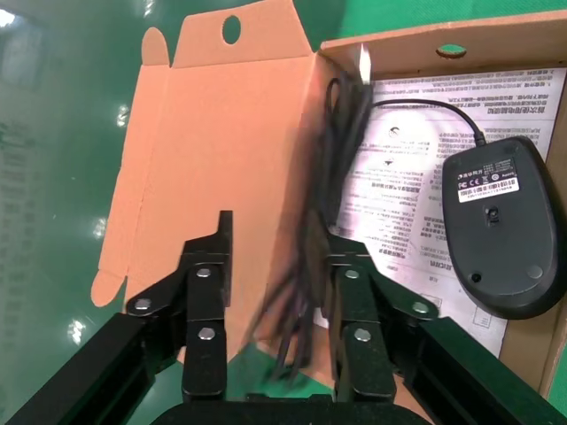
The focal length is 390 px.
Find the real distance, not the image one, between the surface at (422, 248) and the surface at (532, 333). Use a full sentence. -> In the real scene, the surface at (422, 248) and the surface at (532, 333) are separated by 0.075 meters, point to point.
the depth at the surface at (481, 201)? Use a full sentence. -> The z-distance from the camera to the surface at (481, 201) is 0.232 meters.
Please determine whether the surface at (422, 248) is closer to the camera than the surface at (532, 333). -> No
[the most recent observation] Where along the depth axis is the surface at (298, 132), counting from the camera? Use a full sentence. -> The distance from the camera to the surface at (298, 132) is 0.306 meters.
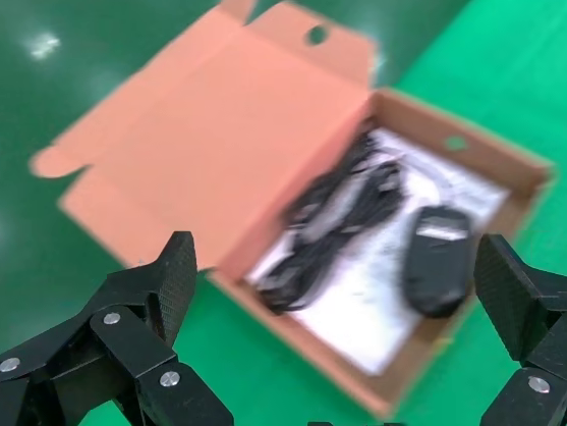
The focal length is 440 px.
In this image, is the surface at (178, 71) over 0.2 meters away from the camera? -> Yes
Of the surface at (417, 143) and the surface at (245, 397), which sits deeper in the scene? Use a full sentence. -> Given the surface at (417, 143) and the surface at (245, 397), the farther one from the lens is the surface at (417, 143).
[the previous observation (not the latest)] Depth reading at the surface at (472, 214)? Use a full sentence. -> Measured from the camera, the surface at (472, 214) is 0.234 meters away.
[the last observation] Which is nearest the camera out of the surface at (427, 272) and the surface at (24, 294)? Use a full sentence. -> Checking the surface at (427, 272) against the surface at (24, 294), the one with less depth is the surface at (427, 272).
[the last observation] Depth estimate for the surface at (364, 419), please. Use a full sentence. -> Along the camera's viewing axis, the surface at (364, 419) is 0.329 meters out.
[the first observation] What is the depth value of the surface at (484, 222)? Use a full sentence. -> The camera sees the surface at (484, 222) at a depth of 0.228 meters.
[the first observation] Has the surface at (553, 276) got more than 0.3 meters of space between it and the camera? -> No
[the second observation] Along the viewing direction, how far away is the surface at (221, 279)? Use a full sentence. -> As far as I can tell, the surface at (221, 279) is 0.392 meters from the camera.
